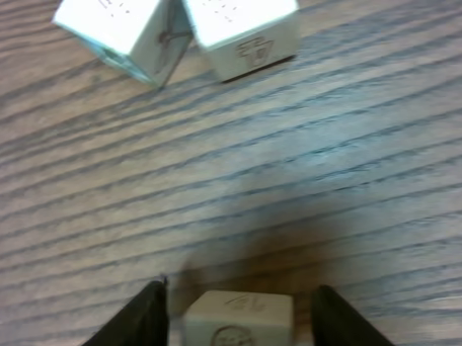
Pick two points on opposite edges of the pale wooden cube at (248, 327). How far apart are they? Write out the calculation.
Physical size ≈ 2.7 cm
Endpoints: (184, 327), (292, 327)
Size in the image = 292 − 184 = 108 px
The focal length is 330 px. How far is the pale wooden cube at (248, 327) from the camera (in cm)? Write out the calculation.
Depth = focal length × physical size ÷ size in the image = 330 × 2.7 ÷ 108 = 8.3 cm
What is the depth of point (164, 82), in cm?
13.0
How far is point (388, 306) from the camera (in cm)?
11.2
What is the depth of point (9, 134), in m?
0.137
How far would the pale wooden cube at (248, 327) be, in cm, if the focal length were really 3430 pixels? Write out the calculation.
Depth = focal length × physical size ÷ size in the image = 3430 × 2.7 ÷ 108 = 85.8 cm
